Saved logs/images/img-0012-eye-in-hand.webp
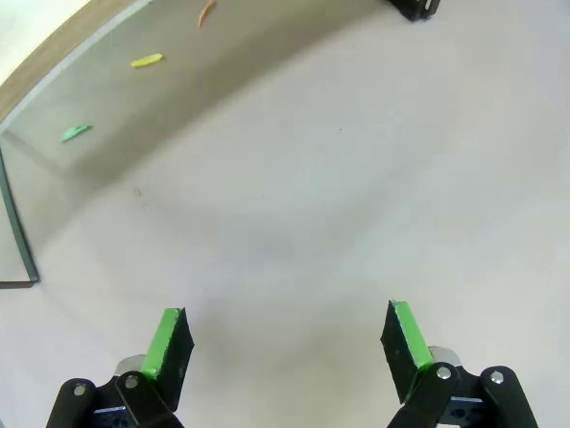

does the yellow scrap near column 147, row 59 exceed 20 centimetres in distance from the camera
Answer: yes
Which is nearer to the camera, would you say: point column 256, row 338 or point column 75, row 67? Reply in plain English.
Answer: Point column 256, row 338 is in front.
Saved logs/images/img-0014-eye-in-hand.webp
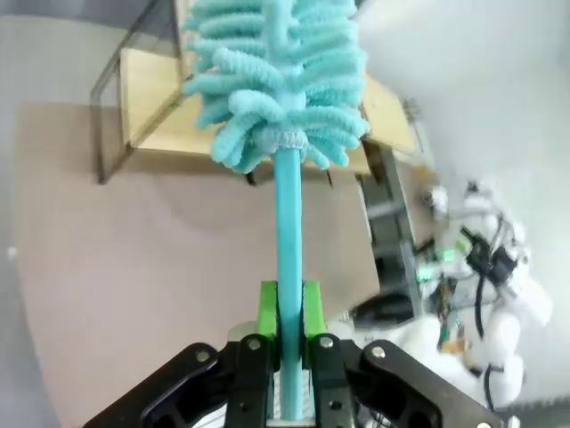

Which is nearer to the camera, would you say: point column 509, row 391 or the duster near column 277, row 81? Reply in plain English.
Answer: The duster near column 277, row 81 is closest.
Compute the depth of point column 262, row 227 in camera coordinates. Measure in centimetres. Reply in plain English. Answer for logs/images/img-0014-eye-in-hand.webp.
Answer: I'd say 84.9 centimetres.
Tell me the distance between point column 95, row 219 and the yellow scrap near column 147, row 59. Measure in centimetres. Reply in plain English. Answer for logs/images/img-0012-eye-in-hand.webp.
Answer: My estimate is 14.1 centimetres.
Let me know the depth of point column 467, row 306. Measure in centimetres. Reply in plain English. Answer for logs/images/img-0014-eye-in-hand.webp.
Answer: About 251.5 centimetres.
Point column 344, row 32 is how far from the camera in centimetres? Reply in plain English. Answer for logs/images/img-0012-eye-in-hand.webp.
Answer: 24.6 centimetres, roughly.
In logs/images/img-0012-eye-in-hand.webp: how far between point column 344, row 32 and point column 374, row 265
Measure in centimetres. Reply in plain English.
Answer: ~17.9 centimetres
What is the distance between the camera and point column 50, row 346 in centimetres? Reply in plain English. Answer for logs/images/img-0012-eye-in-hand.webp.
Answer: Point column 50, row 346 sits about 24.5 centimetres away.
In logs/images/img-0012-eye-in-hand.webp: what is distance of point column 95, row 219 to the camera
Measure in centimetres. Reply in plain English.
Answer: 25.2 centimetres or so.
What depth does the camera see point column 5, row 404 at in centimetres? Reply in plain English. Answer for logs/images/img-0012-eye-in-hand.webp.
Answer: It's about 24.4 centimetres away.
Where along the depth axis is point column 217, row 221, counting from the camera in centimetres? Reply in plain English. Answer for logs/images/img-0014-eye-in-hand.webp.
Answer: Roughly 74.2 centimetres.
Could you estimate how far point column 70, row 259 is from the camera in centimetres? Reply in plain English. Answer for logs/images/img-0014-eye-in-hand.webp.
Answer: Roughly 47.2 centimetres.
